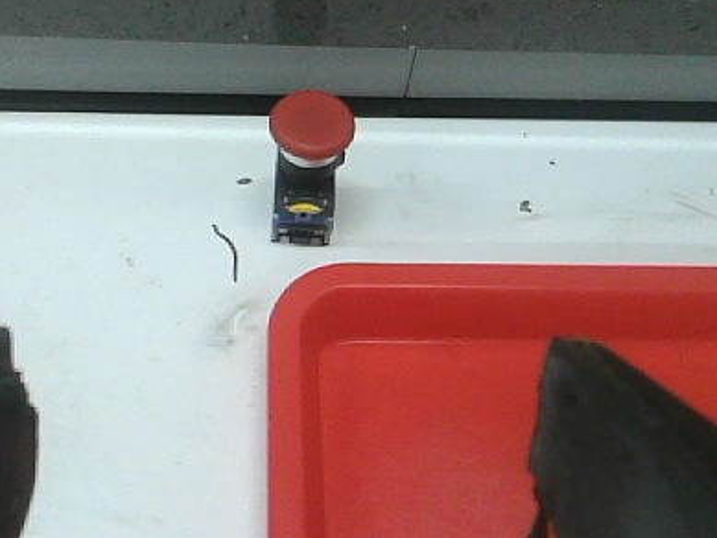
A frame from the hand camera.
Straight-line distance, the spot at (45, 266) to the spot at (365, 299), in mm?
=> Roughly 154 mm in a straight line.
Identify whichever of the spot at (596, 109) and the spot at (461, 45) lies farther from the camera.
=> Looks like the spot at (596, 109).
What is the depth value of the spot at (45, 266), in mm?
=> 424 mm or so.
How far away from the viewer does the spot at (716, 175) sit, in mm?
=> 503 mm from the camera.
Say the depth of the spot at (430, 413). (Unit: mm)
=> Estimated at 402 mm.
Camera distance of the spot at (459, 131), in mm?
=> 502 mm, roughly.
